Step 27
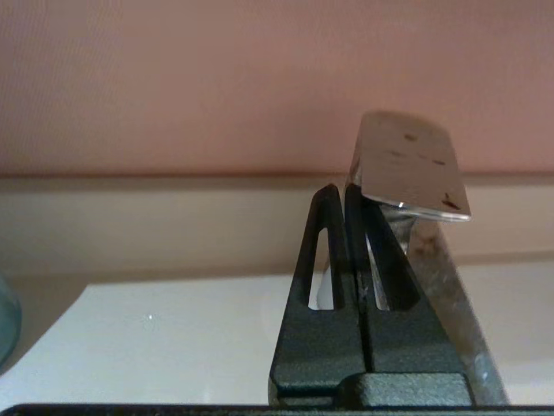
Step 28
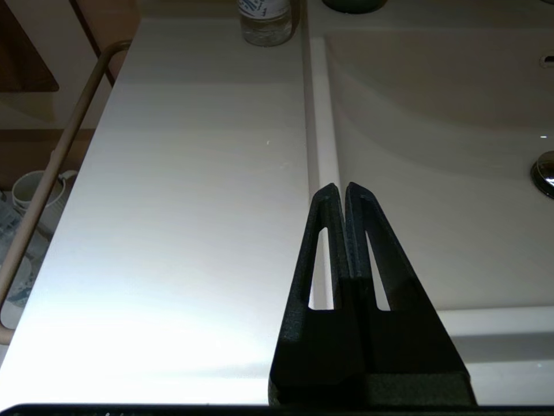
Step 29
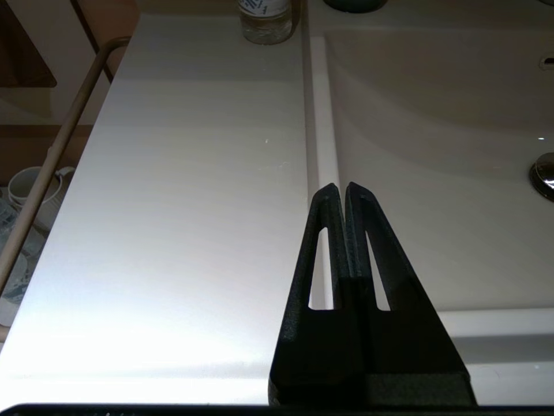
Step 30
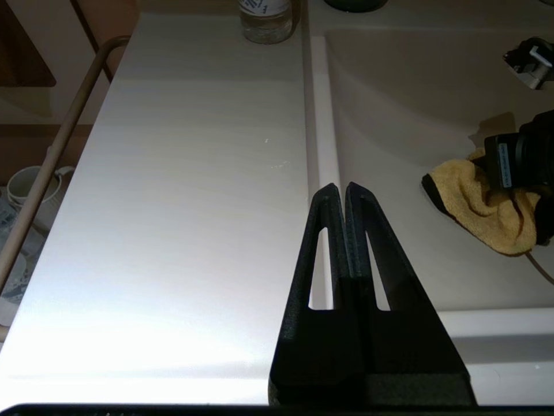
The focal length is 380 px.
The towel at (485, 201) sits 358 millimeters from the camera.
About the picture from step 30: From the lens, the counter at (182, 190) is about 341 millimeters away.
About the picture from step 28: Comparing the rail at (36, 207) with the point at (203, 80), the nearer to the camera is the rail at (36, 207).
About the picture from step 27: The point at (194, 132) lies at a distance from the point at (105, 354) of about 156 millimeters.
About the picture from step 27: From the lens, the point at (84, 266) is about 285 millimeters away.
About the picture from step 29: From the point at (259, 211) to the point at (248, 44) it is 261 millimeters.
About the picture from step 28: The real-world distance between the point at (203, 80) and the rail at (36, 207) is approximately 217 millimeters.
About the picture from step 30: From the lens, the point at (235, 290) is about 284 millimeters away.
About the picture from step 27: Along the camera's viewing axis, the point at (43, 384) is 240 millimeters out.
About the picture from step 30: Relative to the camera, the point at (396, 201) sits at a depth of 388 millimeters.
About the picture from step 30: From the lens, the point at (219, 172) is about 353 millimeters away.
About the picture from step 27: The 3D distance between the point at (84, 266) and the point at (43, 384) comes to 81 millimeters.
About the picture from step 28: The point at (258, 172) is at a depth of 356 millimeters.
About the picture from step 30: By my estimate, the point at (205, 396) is 237 millimeters from the camera.
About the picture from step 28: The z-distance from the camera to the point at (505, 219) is 392 millimeters.
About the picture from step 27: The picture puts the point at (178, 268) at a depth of 302 millimeters.
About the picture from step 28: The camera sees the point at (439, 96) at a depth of 447 millimeters.
